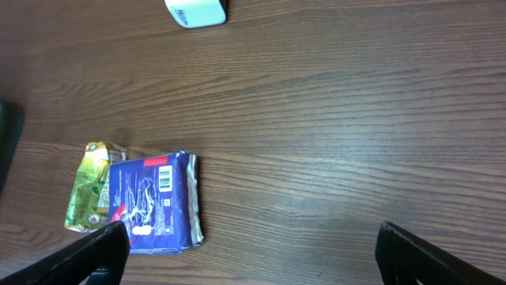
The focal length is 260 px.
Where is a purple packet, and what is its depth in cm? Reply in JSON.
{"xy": [153, 202], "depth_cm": 33.3}
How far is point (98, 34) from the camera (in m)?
0.519
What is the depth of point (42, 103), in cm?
53.2
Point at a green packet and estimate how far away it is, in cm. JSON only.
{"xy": [87, 218], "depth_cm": 38.3}
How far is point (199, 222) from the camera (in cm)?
37.0
